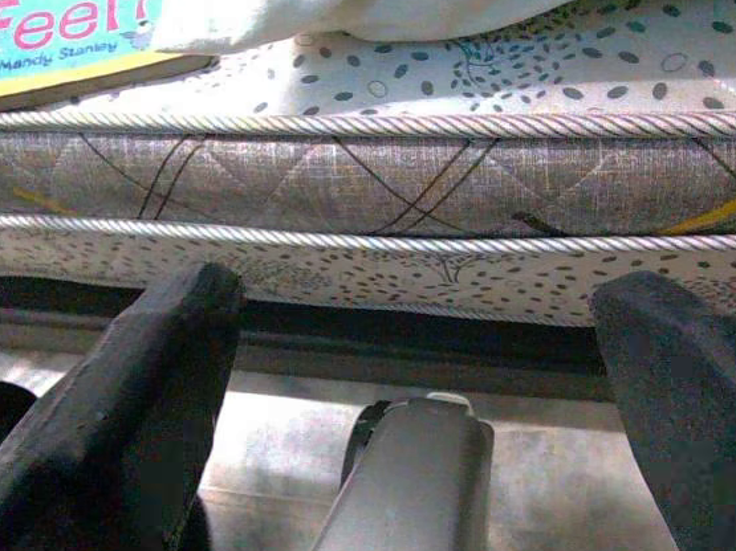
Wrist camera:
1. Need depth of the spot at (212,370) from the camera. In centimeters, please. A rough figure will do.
8 centimeters
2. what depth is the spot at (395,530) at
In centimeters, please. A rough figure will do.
21 centimeters
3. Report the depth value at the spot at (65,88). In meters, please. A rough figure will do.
0.29 meters
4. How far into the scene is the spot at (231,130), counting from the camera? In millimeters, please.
261 millimeters
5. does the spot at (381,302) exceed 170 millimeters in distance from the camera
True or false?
true
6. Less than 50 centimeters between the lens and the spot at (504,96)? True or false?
true
